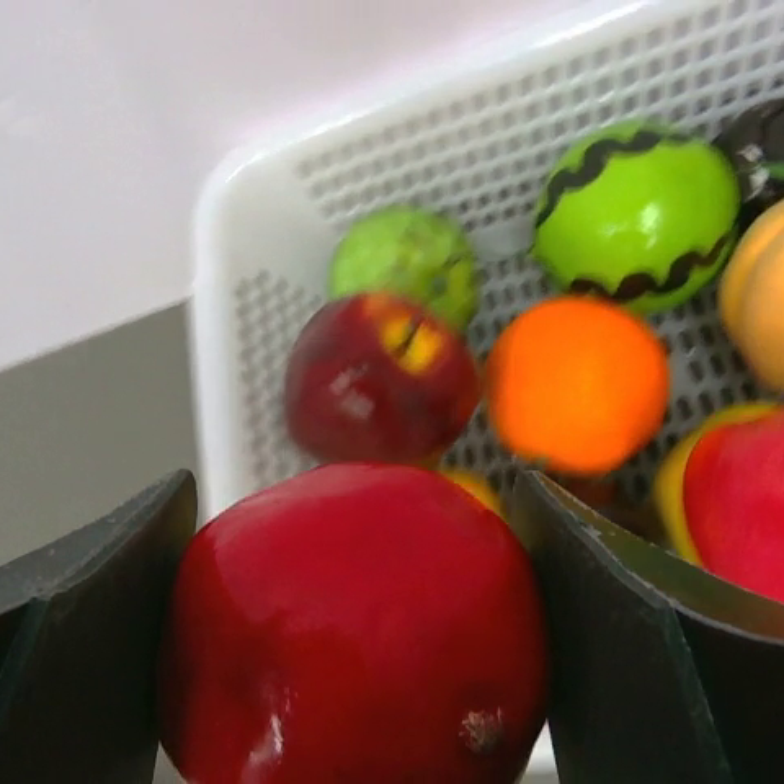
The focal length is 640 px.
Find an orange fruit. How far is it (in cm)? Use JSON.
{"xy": [575, 384], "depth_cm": 24.5}
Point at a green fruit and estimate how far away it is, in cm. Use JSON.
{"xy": [636, 214], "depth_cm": 24.4}
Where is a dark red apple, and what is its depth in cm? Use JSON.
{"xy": [379, 376], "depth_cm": 22.9}
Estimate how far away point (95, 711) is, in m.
0.089
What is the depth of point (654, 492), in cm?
26.4
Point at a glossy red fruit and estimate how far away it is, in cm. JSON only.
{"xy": [351, 628], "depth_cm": 9.6}
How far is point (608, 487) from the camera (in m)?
0.267
